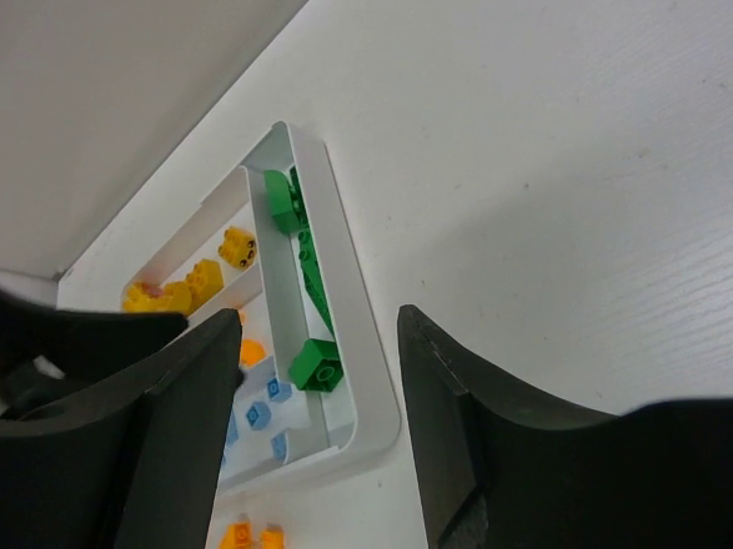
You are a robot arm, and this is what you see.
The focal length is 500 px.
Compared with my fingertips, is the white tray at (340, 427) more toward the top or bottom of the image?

Bottom.

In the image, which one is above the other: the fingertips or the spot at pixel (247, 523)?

The fingertips.

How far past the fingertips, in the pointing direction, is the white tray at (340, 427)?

About 0.044 m.

